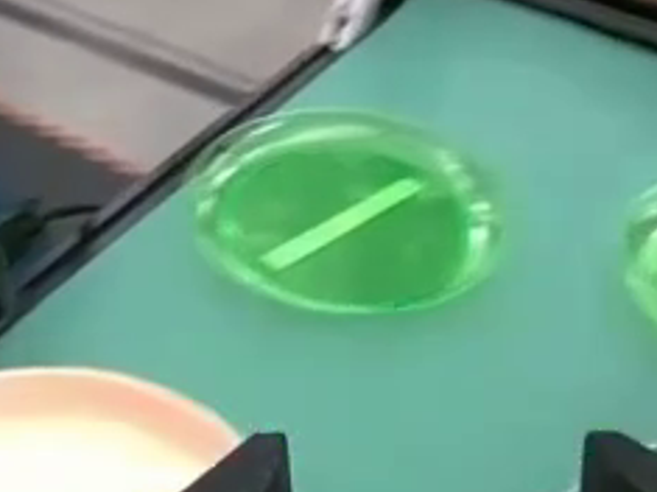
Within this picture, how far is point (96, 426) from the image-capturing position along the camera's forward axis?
13.33 inches

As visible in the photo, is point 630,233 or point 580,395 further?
point 630,233

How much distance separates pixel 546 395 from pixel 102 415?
187 mm

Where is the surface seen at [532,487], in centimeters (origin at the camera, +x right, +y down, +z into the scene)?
(8.1, 9.6, 34.9)

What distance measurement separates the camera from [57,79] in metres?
1.692

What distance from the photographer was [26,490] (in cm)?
33.0

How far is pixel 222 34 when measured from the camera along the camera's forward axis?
6.172 feet

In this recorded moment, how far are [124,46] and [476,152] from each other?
1403 mm

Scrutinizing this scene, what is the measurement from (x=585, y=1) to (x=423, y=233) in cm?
31.1

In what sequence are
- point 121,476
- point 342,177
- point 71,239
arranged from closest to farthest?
point 121,476
point 71,239
point 342,177

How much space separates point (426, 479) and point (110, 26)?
5.511 feet

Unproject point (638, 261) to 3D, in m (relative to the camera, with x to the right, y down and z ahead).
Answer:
(0.158, 0.008, 0.458)

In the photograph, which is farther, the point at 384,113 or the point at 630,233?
the point at 384,113

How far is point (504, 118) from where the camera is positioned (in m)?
0.568

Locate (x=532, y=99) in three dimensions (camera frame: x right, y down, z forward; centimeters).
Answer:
(13.1, -9.2, 58.9)

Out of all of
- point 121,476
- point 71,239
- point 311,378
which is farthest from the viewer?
point 71,239

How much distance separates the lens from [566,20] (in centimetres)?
68.1

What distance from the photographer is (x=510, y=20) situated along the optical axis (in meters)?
0.674

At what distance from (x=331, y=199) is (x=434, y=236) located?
0.192 feet

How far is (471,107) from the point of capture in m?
0.574

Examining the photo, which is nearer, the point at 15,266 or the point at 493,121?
the point at 15,266

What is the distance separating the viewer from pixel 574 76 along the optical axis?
0.618 meters
